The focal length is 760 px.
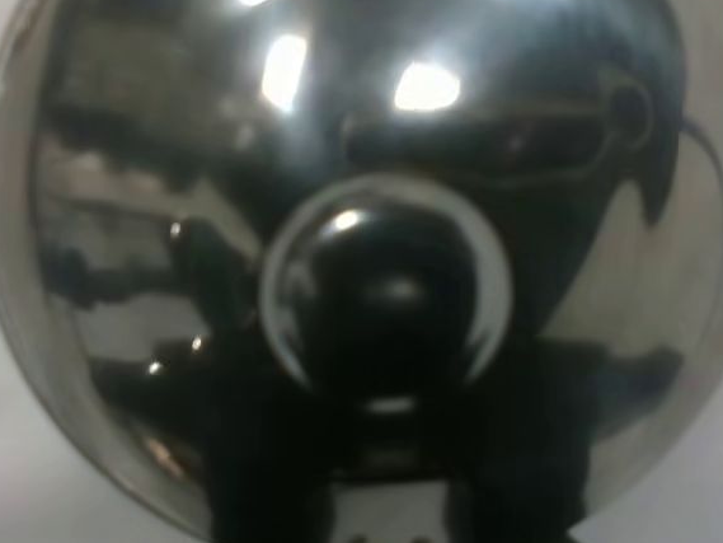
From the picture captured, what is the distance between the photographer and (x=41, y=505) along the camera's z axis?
18.3 cm

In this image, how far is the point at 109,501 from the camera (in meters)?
0.193

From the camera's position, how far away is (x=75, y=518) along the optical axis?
189 mm

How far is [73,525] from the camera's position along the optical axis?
189 millimetres

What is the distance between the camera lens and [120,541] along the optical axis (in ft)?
0.653

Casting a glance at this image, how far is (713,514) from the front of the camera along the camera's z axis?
0.298 metres

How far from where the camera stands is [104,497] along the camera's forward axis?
19.2cm

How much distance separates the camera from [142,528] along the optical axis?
0.202 metres

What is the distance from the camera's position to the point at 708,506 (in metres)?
0.299
